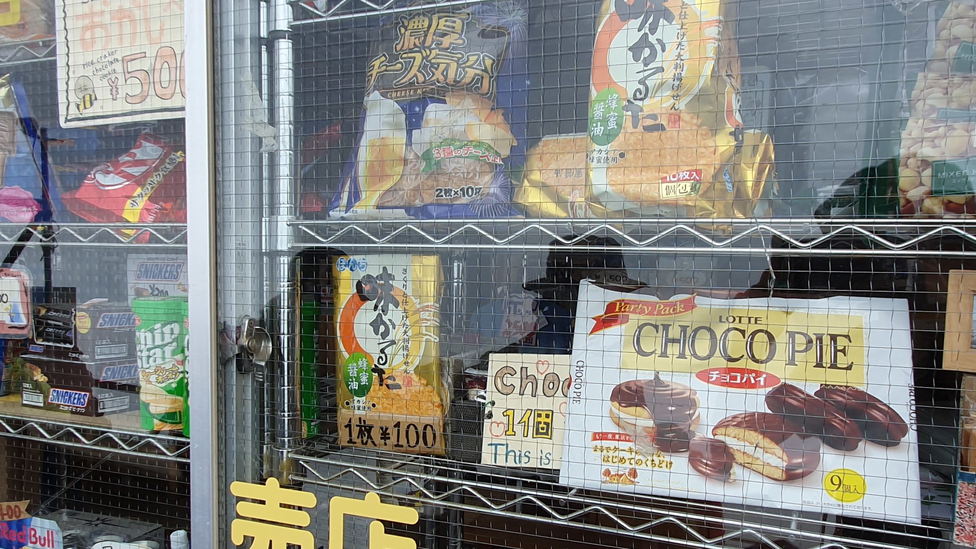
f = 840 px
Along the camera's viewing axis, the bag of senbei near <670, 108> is 71.1 cm out.
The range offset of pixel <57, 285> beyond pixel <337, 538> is 18.8 cm.
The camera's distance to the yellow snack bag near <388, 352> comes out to 81.1 cm.
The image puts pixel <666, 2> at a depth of 71.3 cm.
